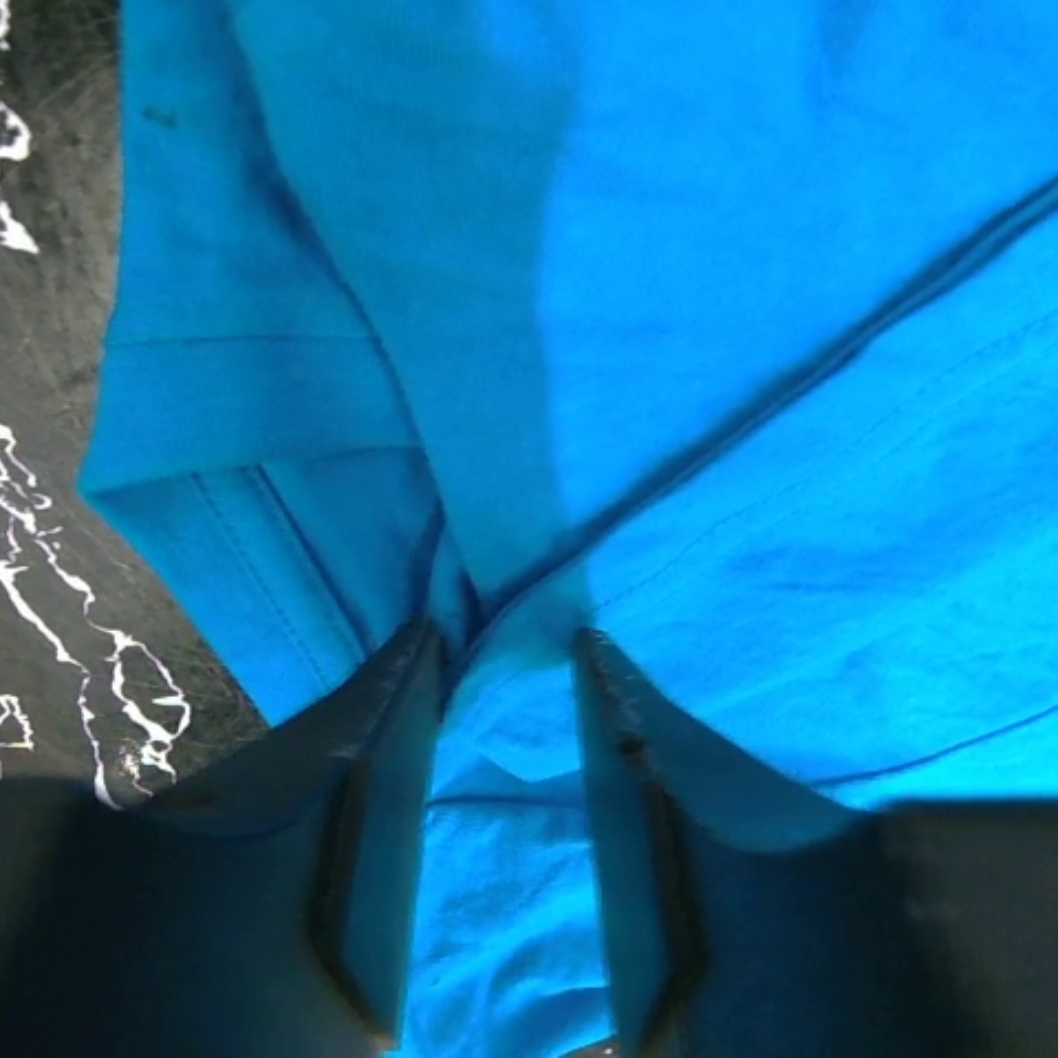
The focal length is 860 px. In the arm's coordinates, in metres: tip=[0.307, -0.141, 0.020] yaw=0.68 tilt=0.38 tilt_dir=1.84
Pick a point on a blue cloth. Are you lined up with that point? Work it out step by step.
Blue cloth: pixel (765, 342)
Going straight down, the gripper lands at: (505, 648)
Gap right in the image: about 0.038 m
Gap up in the image: about 0.053 m
Image right, in the arm's axes = (cos(yaw), sin(yaw)) = (cos(0.68), sin(0.68)) = (0.778, 0.629)
Image up, in the arm's axes = (-sin(yaw), cos(yaw)) = (-0.629, 0.778)
Move = gap right * image right + gap up * image up = 0.038 * (0.778, 0.629) + 0.053 * (-0.629, 0.778) = (-0.004, 0.065) m
Goal = tip + move = (0.307, -0.141) + (-0.004, 0.065) = (0.303, -0.076) m
Length of the move = sqrt((-0.004)^2 + 0.065^2) = 0.065 m
Lined up (within 0.02 m)? 0.065 >= 0.02, so no
